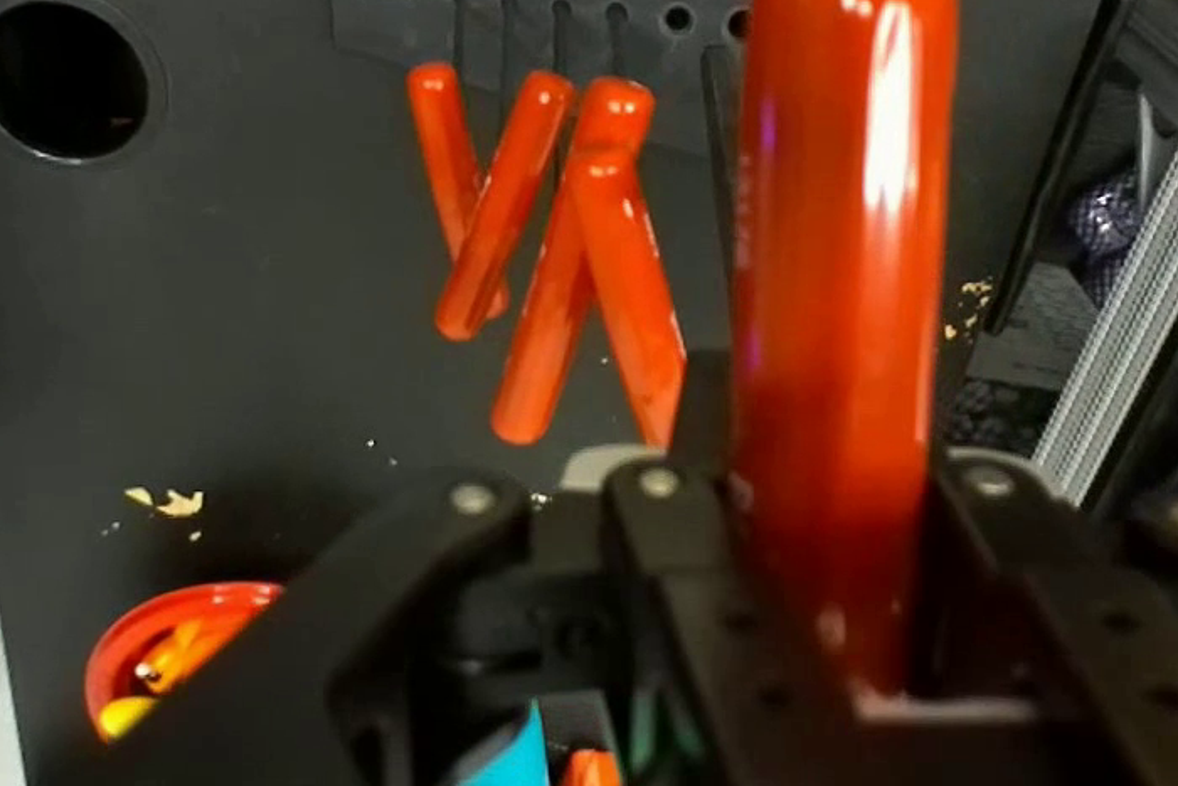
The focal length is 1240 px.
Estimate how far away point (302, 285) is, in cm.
58.4
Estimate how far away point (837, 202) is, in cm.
12.3
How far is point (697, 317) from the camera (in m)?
0.596
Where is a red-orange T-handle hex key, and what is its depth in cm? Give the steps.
Location: (842, 187)
Edges: (733, 312), (938, 325)
Span in the image = sqrt((938 - 733)**2 + (325 - 312)**2) = 205 px
Actual span ~ 2.1 cm
Depth = focal length * actual span / span in the image = 1240 * 2.1 / 205 = 12.7 cm
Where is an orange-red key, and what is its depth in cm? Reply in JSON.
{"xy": [549, 95], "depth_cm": 30.3}
